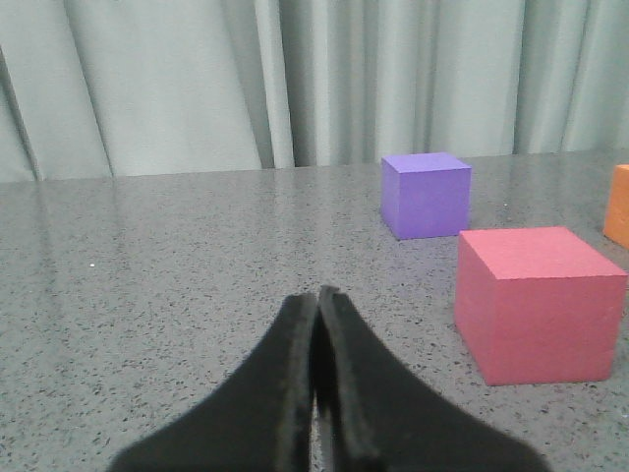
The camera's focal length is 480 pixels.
Question: Quick one: depth of the point at (86, 165)? A rough figure will do.
Answer: Close to 638 mm.

Question: Let me know the depth of the point at (562, 34). A rough figure will do.
Answer: About 626 mm.

Question: I want to know how far the point at (1, 43) is from the camera. A rough figure will do.
Answer: Estimated at 569 mm.

Question: From where this photo was taken, how far away is the point at (21, 62)? A rough figure will do.
Answer: 580 mm, roughly.

Question: Looking at this photo, what's the depth of the point at (197, 131)? A rough figure will do.
Answer: I'd say 637 mm.

Question: The point at (487, 298) — depth? A rough figure will do.
Answer: 232 mm from the camera.

